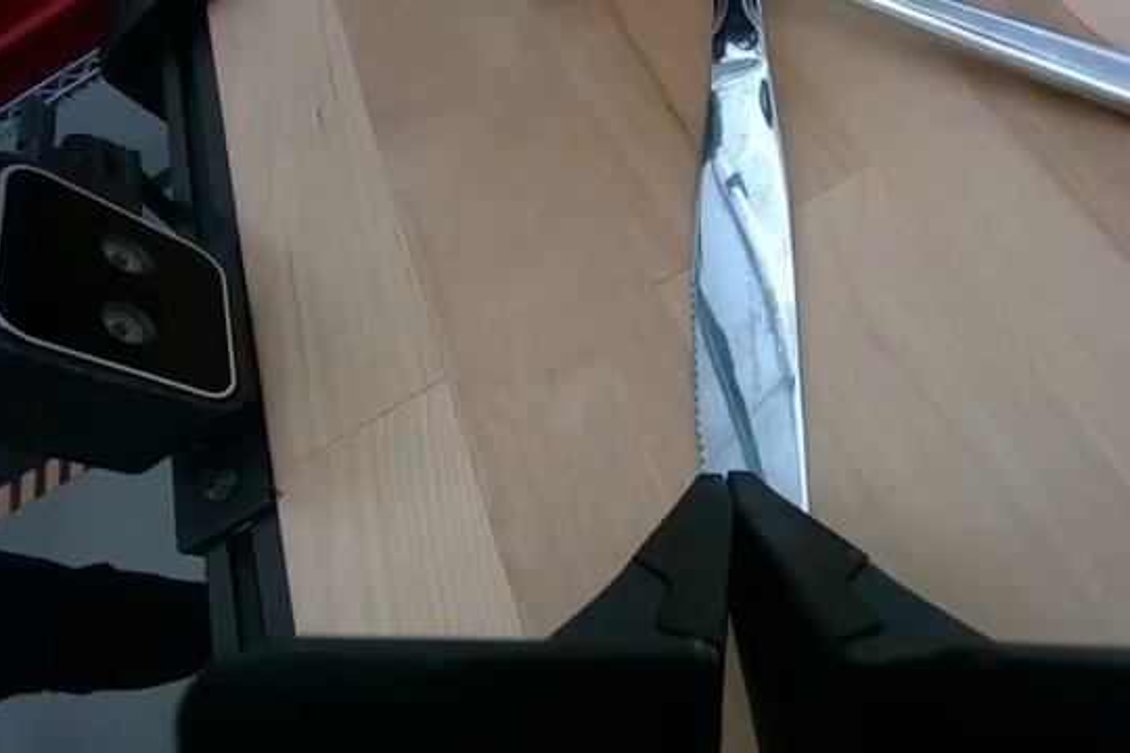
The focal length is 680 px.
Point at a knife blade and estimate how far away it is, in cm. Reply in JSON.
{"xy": [748, 352], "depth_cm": 11.7}
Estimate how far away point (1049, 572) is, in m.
0.095
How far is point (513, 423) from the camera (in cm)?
13.0
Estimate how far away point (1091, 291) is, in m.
0.106
